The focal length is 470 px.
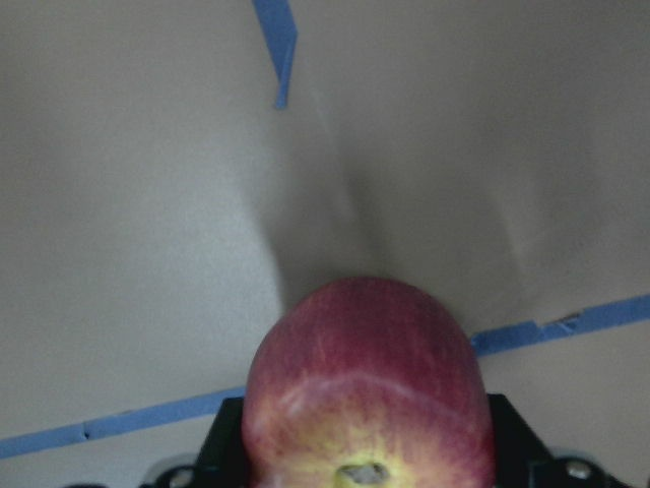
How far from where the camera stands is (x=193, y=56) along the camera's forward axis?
0.469ft

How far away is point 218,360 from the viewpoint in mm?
183

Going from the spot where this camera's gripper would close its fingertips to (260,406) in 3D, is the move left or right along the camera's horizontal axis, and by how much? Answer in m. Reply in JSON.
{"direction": "left", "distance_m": 0.029}

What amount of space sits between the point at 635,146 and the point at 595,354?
7.3cm

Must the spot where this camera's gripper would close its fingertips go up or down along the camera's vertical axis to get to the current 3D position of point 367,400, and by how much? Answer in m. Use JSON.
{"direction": "up", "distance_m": 0.019}

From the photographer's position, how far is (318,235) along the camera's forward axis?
0.525 feet

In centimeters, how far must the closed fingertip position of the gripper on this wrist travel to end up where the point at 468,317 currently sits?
5.0

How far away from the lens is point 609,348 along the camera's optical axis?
6.49 inches

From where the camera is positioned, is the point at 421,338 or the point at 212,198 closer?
the point at 421,338

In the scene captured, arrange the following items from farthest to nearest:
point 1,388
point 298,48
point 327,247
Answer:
point 1,388, point 327,247, point 298,48

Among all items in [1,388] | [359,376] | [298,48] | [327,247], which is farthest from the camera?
[1,388]

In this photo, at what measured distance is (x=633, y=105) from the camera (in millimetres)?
135

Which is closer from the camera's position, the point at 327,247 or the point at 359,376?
the point at 359,376

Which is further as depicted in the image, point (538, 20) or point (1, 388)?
point (1, 388)

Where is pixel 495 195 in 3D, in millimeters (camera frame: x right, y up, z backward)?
(53, 15, -149)

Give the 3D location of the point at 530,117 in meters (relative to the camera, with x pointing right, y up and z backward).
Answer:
(0.060, 0.037, -0.140)

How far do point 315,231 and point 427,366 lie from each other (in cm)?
6.0

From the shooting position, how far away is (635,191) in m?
0.144

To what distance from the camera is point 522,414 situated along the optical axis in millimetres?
179

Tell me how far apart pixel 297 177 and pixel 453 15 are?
6.5cm

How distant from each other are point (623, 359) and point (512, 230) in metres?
0.065

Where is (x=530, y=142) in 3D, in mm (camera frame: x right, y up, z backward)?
(61, 30, -142)

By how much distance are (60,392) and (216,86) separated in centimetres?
14.6

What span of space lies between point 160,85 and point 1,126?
5.9 cm

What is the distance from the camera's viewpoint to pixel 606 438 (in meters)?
0.179

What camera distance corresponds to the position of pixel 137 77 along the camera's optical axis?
14.7 cm

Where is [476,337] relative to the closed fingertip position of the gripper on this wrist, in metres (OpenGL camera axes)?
(0.042, 0.025, -0.008)
